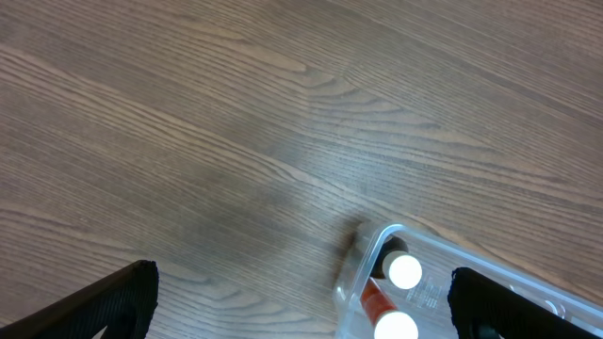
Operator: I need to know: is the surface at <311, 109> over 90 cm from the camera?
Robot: no
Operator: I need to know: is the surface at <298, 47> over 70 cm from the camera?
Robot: no
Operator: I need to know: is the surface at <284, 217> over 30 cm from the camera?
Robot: yes
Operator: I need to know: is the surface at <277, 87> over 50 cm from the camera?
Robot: no
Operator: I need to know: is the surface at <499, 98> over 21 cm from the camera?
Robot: yes
